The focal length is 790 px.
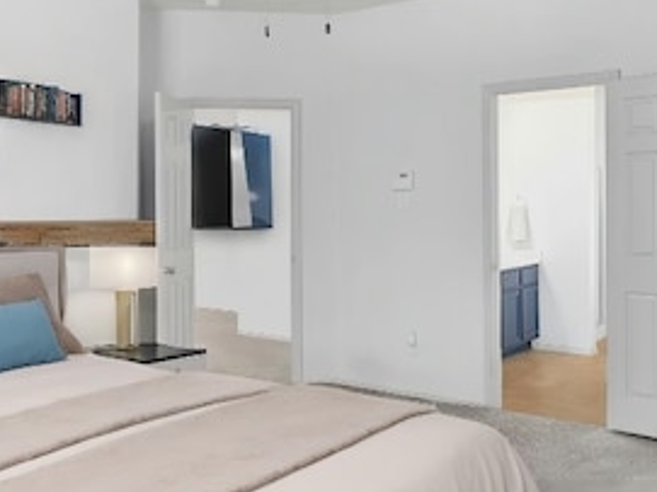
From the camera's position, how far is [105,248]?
178 inches

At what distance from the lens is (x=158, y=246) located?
491cm

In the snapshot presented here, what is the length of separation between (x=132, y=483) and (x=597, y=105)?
5.95 metres

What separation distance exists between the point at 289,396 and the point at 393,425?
463 mm

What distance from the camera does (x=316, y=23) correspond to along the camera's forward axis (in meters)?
5.65

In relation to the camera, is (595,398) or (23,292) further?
(595,398)

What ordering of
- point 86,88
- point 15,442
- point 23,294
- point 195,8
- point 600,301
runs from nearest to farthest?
point 15,442 → point 23,294 → point 86,88 → point 195,8 → point 600,301

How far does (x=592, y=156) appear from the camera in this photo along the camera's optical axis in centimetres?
711

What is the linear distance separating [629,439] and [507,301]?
2.26 meters

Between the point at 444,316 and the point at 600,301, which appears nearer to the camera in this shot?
the point at 444,316

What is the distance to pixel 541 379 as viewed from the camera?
6.11 m

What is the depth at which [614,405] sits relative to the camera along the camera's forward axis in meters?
4.69

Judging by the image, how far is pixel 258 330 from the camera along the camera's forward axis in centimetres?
833

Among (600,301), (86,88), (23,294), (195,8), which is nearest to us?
(23,294)

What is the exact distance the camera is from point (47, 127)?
4422 mm

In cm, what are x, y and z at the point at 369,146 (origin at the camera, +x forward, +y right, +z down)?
(563, 28, -71)

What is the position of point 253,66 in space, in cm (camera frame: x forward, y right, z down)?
(562, -55, -129)

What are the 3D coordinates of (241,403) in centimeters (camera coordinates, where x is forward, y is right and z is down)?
(294, -33, 58)

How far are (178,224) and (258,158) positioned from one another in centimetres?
316

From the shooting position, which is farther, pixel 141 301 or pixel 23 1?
pixel 141 301

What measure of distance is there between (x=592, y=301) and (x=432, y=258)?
7.79 feet

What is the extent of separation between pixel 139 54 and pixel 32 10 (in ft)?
2.98

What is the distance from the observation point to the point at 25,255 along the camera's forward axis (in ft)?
13.7
